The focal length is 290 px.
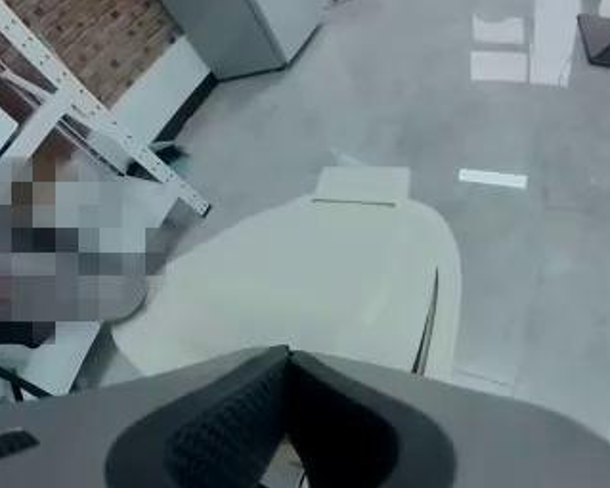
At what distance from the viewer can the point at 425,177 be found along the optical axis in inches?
26.52

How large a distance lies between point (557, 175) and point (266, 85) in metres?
1.204

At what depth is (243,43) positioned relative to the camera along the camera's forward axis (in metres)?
1.190

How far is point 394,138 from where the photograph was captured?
0.769 metres

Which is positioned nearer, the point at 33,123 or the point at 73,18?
the point at 33,123

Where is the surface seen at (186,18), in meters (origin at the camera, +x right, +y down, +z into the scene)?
(-0.615, -1.156, 1.171)

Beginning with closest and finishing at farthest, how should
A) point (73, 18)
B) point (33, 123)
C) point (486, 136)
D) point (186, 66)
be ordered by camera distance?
1. point (33, 123)
2. point (486, 136)
3. point (73, 18)
4. point (186, 66)

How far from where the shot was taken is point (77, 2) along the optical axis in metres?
0.865

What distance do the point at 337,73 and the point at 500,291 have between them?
97.6 cm

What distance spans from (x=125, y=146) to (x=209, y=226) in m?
0.371

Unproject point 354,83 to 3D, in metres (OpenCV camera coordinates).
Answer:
(0.188, -0.589, 0.966)

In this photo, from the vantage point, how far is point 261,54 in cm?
121.3

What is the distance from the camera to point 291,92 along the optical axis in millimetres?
1114

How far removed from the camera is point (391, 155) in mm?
748

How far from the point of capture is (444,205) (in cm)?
62.1

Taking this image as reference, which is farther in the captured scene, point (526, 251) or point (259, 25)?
point (259, 25)

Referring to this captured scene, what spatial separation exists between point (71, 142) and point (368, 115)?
124.6 cm

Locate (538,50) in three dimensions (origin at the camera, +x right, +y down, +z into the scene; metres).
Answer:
(0.766, -0.600, 0.671)

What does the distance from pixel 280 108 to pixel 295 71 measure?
10.26 inches

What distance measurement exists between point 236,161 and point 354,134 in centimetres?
46.6

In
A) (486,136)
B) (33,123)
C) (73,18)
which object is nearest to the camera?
(33,123)

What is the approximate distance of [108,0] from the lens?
96.9 cm

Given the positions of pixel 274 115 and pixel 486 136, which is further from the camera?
pixel 274 115
